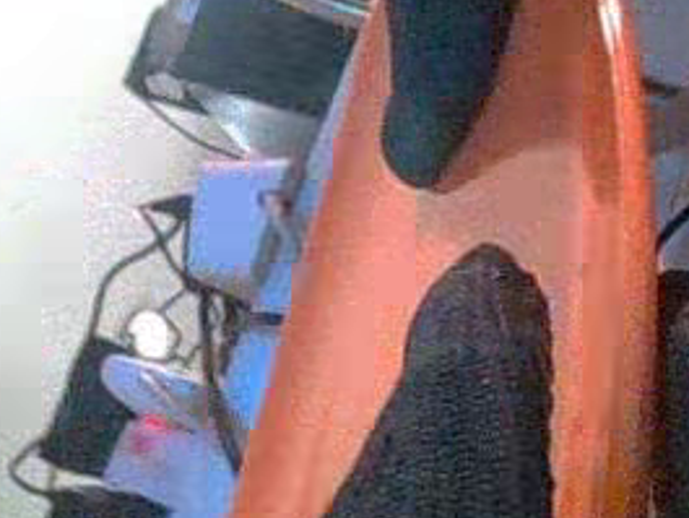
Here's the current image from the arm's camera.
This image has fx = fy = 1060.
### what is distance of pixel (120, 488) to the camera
Around 644 mm

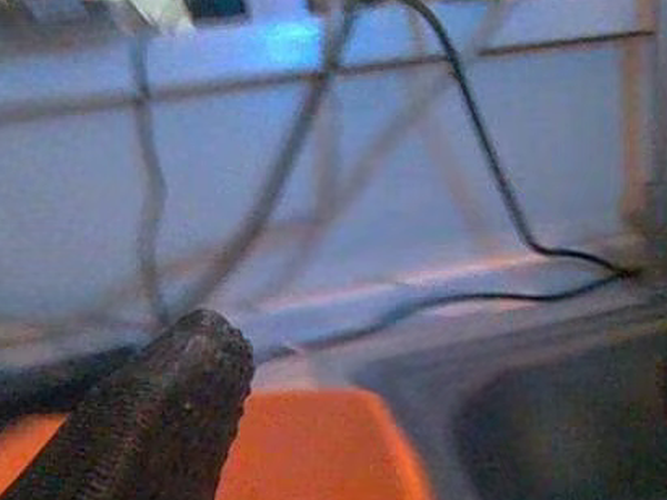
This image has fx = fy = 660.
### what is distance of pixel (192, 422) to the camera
Around 80 mm

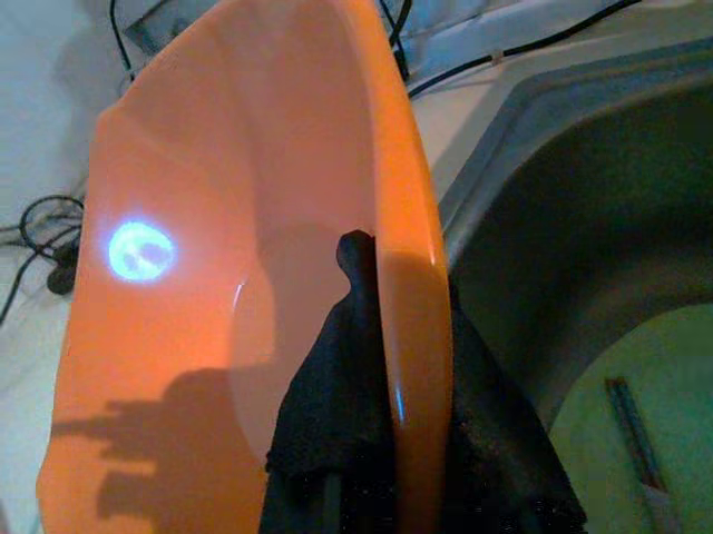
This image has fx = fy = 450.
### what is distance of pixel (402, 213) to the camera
Around 69 mm

